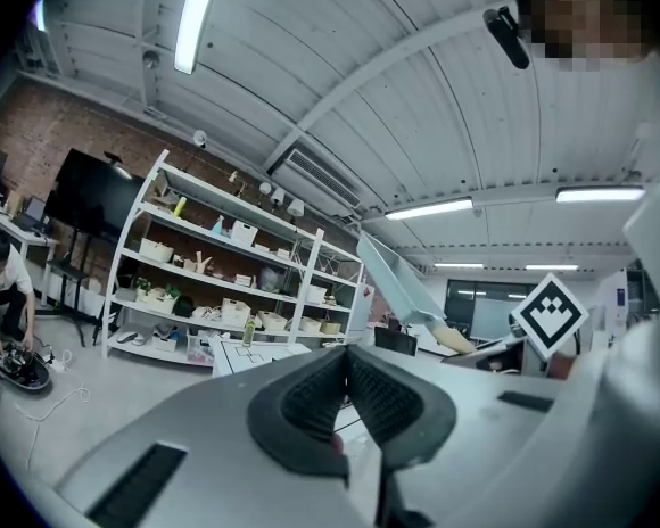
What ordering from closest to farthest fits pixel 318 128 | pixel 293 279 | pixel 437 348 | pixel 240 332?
pixel 318 128, pixel 240 332, pixel 293 279, pixel 437 348

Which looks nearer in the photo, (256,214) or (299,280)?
(256,214)

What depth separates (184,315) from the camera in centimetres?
132.7

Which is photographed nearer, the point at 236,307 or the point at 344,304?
the point at 236,307

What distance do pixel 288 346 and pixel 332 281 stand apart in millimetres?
2124

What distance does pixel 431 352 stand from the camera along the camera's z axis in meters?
4.600

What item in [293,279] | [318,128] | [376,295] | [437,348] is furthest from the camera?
[437,348]

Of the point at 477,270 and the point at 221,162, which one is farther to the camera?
the point at 477,270

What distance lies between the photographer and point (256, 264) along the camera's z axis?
2384 millimetres

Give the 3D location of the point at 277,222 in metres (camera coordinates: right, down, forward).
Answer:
(-0.616, -0.480, 1.927)

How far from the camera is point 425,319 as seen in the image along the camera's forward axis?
0.771 feet

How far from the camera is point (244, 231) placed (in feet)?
5.681

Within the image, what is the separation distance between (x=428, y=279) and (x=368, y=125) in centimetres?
521.9

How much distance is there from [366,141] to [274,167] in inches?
53.36

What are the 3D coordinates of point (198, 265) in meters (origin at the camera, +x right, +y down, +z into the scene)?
(-1.316, 0.019, 1.504)

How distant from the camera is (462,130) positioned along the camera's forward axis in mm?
1099

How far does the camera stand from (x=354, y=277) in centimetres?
310.5

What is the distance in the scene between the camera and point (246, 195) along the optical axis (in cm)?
227.2

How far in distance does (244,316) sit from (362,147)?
2.332m

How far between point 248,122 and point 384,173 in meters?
1.903

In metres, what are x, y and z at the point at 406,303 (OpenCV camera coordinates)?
(0.106, 0.055, 0.221)

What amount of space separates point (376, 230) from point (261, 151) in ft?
9.196

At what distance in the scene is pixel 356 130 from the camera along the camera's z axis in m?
1.573
